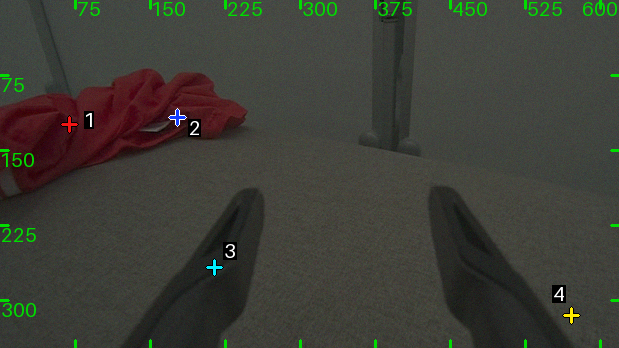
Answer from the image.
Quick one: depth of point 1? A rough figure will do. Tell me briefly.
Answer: Point 1 is at a depth of 30 centimetres.
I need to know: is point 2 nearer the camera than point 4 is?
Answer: No
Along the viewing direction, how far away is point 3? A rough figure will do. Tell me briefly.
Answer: Along the camera's viewing axis, point 3 is 8 centimetres out.
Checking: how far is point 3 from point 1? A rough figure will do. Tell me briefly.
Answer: From point 3 to point 1 it is 28 centimetres.
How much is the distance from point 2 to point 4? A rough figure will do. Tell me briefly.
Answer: The direct distance between point 2 and point 4 works out to 33 centimetres.
